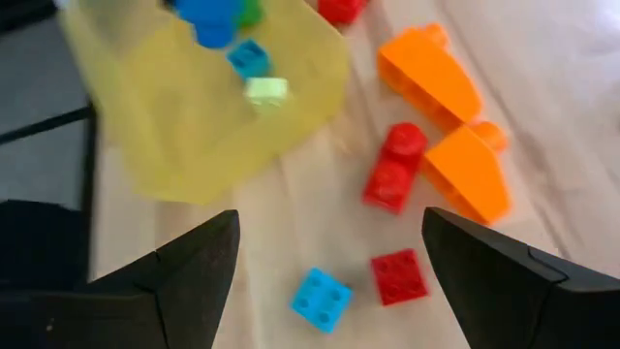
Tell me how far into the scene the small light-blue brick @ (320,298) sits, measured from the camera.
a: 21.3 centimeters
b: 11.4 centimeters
a
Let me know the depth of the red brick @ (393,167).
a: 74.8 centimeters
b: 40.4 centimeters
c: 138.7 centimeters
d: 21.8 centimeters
d
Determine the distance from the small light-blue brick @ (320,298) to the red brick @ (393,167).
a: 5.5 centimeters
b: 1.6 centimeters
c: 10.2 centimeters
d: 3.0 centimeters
c
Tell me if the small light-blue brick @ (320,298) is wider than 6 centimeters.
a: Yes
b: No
b
